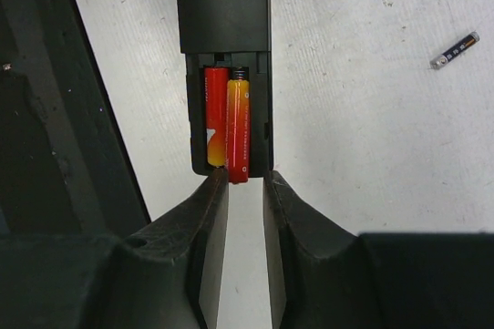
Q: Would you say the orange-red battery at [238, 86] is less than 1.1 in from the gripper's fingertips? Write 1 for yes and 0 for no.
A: 0
